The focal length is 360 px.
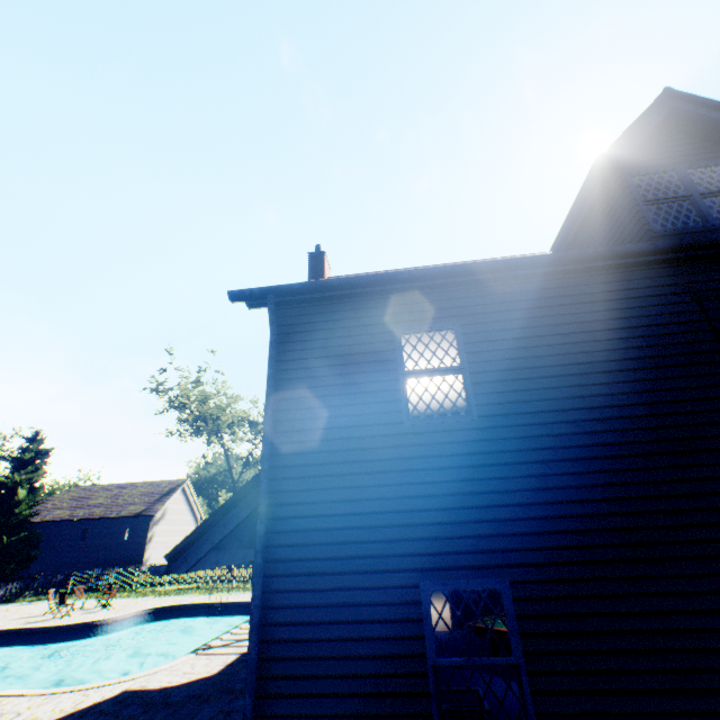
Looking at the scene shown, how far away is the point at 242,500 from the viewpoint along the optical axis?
5047 mm

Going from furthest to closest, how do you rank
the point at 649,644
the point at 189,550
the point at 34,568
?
1. the point at 34,568
2. the point at 189,550
3. the point at 649,644

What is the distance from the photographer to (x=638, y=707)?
12.0ft

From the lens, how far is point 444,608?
1554 centimetres

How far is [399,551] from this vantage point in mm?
4484

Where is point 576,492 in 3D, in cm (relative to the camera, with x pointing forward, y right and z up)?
(452, 272, -166)

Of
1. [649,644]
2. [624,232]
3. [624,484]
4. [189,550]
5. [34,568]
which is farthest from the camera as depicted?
[34,568]

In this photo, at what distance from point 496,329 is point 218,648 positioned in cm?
1306

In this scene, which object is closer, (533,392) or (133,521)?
(533,392)

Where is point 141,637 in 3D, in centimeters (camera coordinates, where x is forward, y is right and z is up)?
(1844, -1121, -1420)

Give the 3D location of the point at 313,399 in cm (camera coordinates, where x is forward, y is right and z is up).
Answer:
(548, -71, -61)

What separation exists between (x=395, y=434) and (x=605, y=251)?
4227 millimetres

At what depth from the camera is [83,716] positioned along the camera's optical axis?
7.36 m

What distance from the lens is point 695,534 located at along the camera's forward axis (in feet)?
13.7

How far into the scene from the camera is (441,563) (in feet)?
14.4

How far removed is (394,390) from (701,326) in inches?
179

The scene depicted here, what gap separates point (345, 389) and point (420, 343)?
2.83 m

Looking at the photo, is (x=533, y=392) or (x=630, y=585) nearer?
(x=630, y=585)

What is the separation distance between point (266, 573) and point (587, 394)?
16.1 ft

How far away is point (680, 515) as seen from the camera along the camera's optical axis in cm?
429

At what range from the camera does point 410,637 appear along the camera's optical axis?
13.5ft

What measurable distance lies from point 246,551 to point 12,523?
3435cm
